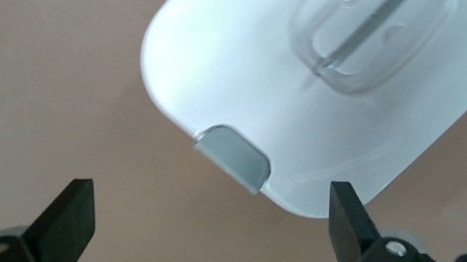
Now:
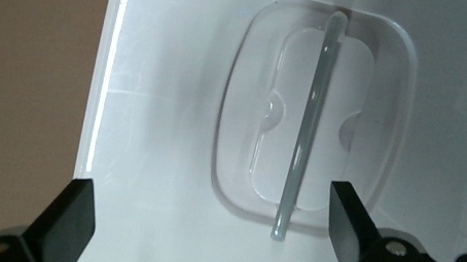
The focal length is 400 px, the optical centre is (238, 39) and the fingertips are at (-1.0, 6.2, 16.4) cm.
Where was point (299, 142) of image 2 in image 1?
[362, 26]
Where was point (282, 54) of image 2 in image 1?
out of view
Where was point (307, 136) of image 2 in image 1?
[371, 24]
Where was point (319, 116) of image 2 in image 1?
[386, 16]
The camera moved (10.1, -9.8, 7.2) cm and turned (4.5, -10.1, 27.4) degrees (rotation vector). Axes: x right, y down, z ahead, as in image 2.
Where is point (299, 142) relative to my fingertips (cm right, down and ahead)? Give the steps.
In image 1: (362, 26)
Lens distortion: small
With the camera's turn undone = (362, 26) rotated by (-4.5, 10.1, -27.4) degrees = (427, -20)
Disparity in y = -20 - 142 = -162 px
Pixels from centre = -20 - 39 = -59 px
Depth = (focal length * move down - pixels from centre * move ahead) / disparity = (400 * (-9.8) - (-59) * 7.2) / (-162) = (-3920 - (-424.8)) / (-162) = -3495.2 / (-162) = 21.6 cm
Right of the camera = (x - centre x) * depth / focal length = (299 - 238) * 21.6 / 400 = 3.3 cm
Down from the camera = (y - centre y) * depth / focal length = (142 - 39) * 21.6 / 400 = 5.6 cm
Offset = (right, down, depth) - fingertips = (3.3, 5.6, 21.6) - (-1.0, 6.2, 16.4) = (4.3, -0.6, 5.2) cm
Would the fingertips close on that exact spot? no
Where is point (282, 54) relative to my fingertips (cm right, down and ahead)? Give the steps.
In image 1: out of view, so can't triangulate
Depth by eye: about 20.9 cm
Right of the camera = (x - centre x) * depth / focal length = (282 - 238) * 20.9 / 400 = 2.3 cm
Down from the camera = (y - centre y) * depth / focal length = (54 - 39) * 20.9 / 400 = 0.8 cm
Offset = (right, down, depth) - fingertips = (2.3, 0.8, 20.9) - (-1.0, 6.2, 16.4) = (3.3, -5.4, 4.5) cm
Would the fingertips close on that exact spot? no
